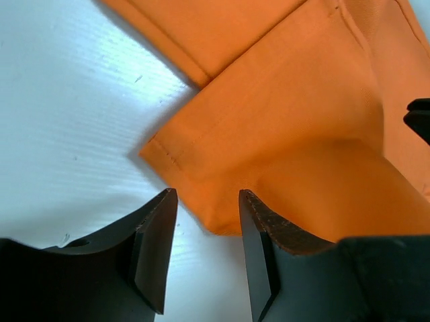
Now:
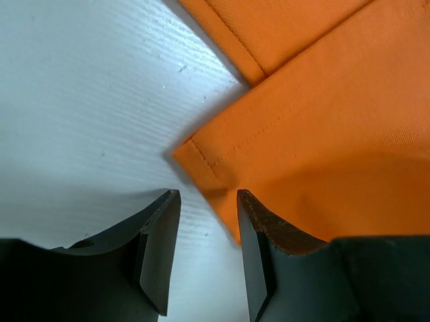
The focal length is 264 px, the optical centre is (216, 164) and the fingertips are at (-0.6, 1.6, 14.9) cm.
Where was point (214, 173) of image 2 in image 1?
[178, 166]
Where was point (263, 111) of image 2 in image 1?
[213, 109]
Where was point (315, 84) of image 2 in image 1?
[253, 83]
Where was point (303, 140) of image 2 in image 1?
[250, 131]
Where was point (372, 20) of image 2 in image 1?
[291, 29]
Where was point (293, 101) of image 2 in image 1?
[237, 98]
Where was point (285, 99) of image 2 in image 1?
[229, 97]
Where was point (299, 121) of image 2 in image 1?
[244, 115]
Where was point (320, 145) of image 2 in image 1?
[266, 135]
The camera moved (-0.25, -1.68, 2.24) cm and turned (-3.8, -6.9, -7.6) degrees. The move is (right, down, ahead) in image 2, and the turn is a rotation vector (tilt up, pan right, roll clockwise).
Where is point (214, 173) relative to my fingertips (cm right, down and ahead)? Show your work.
Same point in image 1: (178, 166)
Lens distortion: small
Without the rotation = (178, 166) rotated by (3.8, 6.9, 7.6) degrees = (211, 146)
Parallax in y = 146 - 173 = -27 px
Pixels from centre = 146 - 164 = -18 px
Depth = (focal length * move down - pixels from centre * move ahead) / parallax = (264 * (-1.68) - (-18) * 2.24) / (-27) = (-443.52 - (-40.32)) / (-27) = -403.2 / (-27) = 14.9 cm
Right of the camera = (x - centre x) * depth / focal length = (214 - 216) * 14.9 / 264 = -0.1 cm
Down from the camera = (y - centre y) * depth / focal length = (173 - 164) * 14.9 / 264 = 0.5 cm
Offset = (right, down, depth) - fingertips = (-0.1, 0.5, 14.9) - (-0.6, 1.6, 14.9) = (0.5, -1.1, 0.0) cm
Would the fingertips close on that exact spot? maybe
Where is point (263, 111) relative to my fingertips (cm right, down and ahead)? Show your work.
Same point in image 1: (213, 109)
Lens distortion: small
Without the rotation = (213, 109) rotated by (3.8, 6.9, 7.6) degrees = (254, 92)
Parallax in y = 92 - 111 = -19 px
Pixels from centre = 92 - 164 = -72 px
Depth = (focal length * move down - pixels from centre * move ahead) / parallax = (264 * (-1.68) - (-72) * 2.24) / (-19) = (-443.52 - (-161.28)) / (-19) = -282.24 / (-19) = 14.9 cm
Right of the camera = (x - centre x) * depth / focal length = (263 - 216) * 14.9 / 264 = 2.7 cm
Down from the camera = (y - centre y) * depth / focal length = (111 - 164) * 14.9 / 264 = -3.0 cm
Offset = (right, down, depth) - fingertips = (2.7, -3.0, 14.9) - (-0.6, 1.6, 14.9) = (3.3, -4.6, 0.0) cm
Would the fingertips close on that exact spot? no
